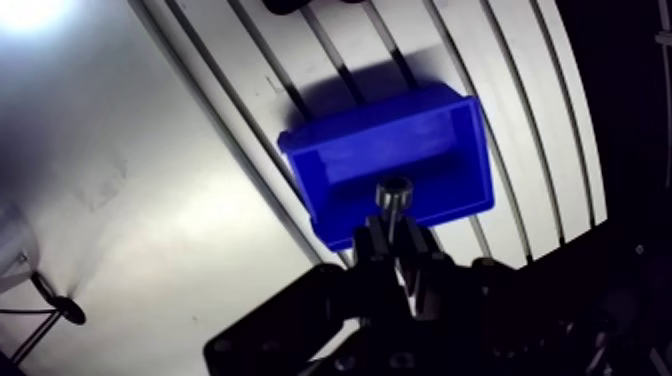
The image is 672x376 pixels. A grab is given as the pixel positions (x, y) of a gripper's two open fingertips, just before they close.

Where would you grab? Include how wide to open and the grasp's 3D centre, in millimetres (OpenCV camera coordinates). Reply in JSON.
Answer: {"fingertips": [[399, 133], [415, 79]], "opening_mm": 47, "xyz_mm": [70, -70, 304]}

